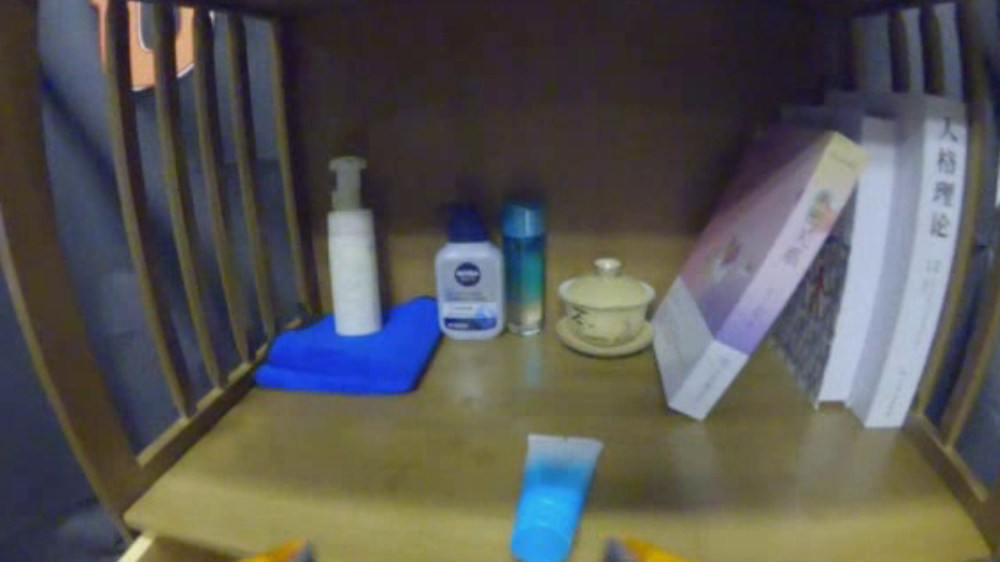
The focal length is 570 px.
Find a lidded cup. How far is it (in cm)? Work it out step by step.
Location: (606, 308)
Endpoints: (558, 303), (649, 311)
Apparent size = sqrt((649 - 558)**2 + (311 - 303)**2) = 91 px
Real size ~ 7.6 cm
Distance from the camera = focal length * real size / apparent size = 570 * 7.6 / 91 = 47.6 cm
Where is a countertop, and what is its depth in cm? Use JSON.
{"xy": [384, 477], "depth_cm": 33.9}
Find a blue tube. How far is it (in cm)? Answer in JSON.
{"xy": [555, 498], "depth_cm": 26.9}
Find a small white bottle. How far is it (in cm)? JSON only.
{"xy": [469, 278], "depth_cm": 50.2}
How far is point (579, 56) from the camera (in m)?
0.437
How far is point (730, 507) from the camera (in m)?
0.285
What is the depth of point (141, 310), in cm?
99.2
